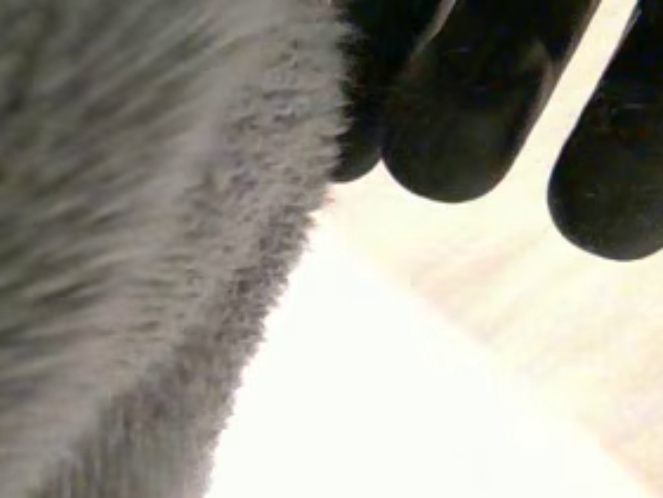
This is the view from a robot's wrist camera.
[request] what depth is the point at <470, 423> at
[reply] Maybe 565 millimeters.
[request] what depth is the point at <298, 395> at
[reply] Maybe 530 millimeters.
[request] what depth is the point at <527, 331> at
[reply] Maybe 640 millimeters.
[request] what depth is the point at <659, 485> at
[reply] Maybe 559 millimeters.
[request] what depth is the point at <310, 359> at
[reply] Maybe 569 millimeters.
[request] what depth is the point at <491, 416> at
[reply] Maybe 582 millimeters.
